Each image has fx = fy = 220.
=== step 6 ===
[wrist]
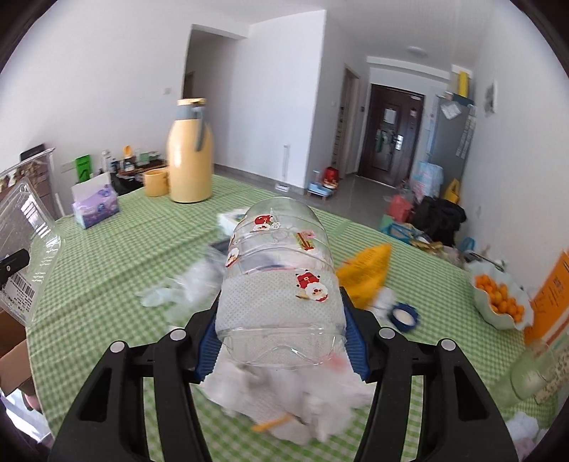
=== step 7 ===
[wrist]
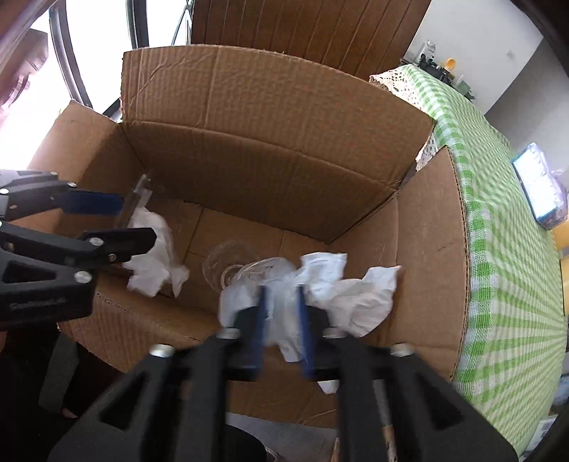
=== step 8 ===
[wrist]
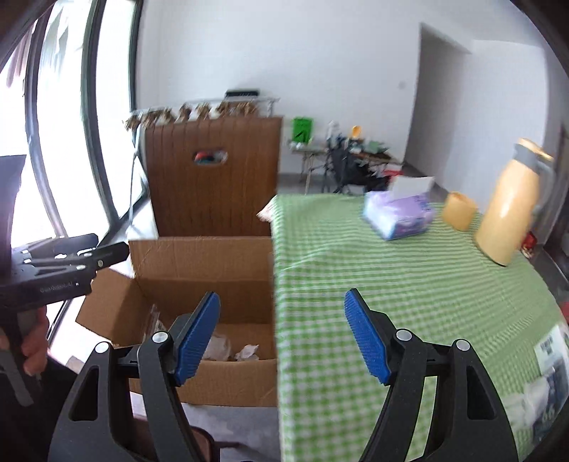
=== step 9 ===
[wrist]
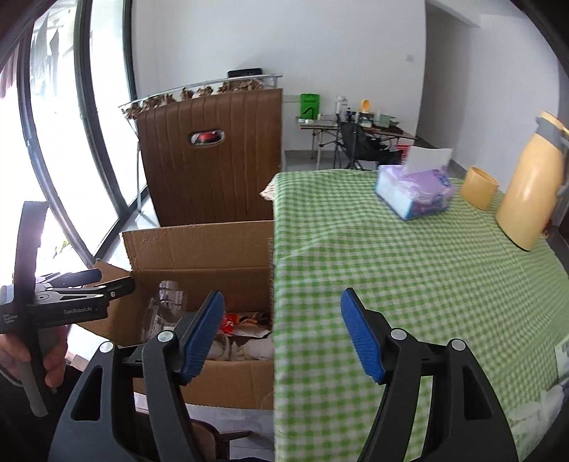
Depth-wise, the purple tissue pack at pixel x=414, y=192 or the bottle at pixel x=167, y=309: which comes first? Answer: The purple tissue pack
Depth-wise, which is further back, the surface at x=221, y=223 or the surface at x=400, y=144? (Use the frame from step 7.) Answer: The surface at x=221, y=223
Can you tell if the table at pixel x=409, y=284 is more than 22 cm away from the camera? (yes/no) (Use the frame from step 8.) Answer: Yes
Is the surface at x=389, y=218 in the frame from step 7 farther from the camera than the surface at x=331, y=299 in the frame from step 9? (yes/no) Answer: No
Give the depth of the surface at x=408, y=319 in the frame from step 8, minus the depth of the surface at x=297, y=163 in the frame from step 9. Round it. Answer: -196 cm
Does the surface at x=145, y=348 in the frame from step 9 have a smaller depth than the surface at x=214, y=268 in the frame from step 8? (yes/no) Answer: Yes
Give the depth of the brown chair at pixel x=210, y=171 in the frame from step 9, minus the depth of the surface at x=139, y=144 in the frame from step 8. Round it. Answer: -106 cm
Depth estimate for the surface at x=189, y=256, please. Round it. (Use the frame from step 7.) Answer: 31 cm
